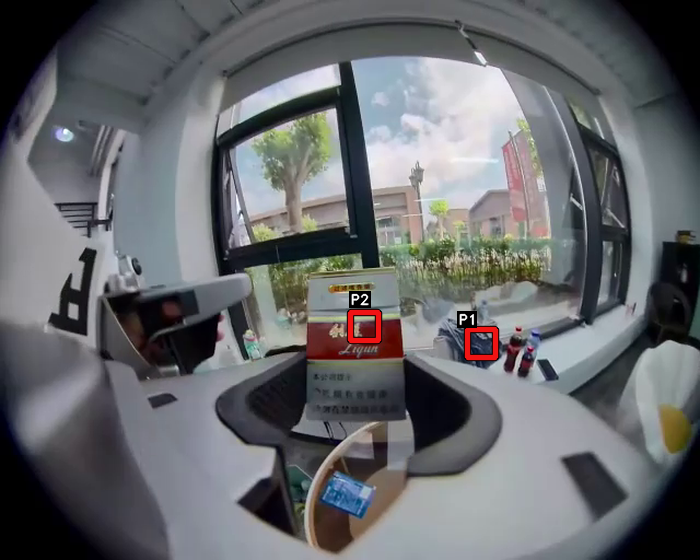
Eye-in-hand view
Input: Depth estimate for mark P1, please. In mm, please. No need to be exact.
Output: 561
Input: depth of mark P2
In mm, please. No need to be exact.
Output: 74
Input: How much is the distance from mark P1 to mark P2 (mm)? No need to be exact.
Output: 763
